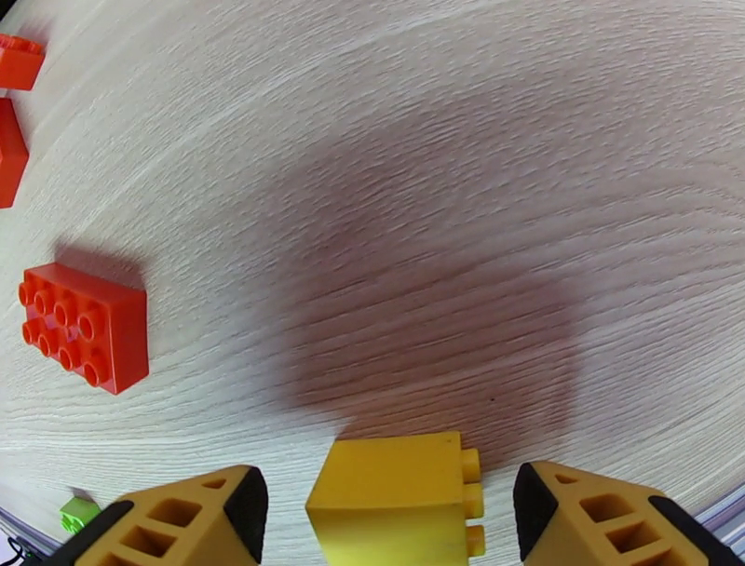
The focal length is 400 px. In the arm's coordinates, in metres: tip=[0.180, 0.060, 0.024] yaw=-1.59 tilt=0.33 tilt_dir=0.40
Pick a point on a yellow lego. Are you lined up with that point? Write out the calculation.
Yellow lego: at (391, 502)
Spot straight below the gripper: (392, 487)
Error right in the picture ~ 0.001 m
Error up in the picture ~ 0.005 m, ignoring height (the point only appears below the landing spot because of the viewpoint)
Picture right, in the arm's axes = (cos(yaw), sin(yaw)) = (cos(-1.59), sin(-1.59)) = (-0.019, -1.000)
Picture up, in the arm's axes = (-sin(yaw), cos(yaw)) = (1.000, -0.019)
Move = error right * picture right + error up * picture up = 0.001 * (-0.019, -1.000) + 0.005 * (1.000, -0.019) = (0.005, -0.001) m
New position = tip + move = (0.180, 0.060) + (0.005, -0.001) = (0.185, 0.059) m
Length of the move = sqrt(0.005**2 + (-0.001)**2) = 0.005 m
Lined up (within 0.02 m)? 0.005 < 0.02, so yes
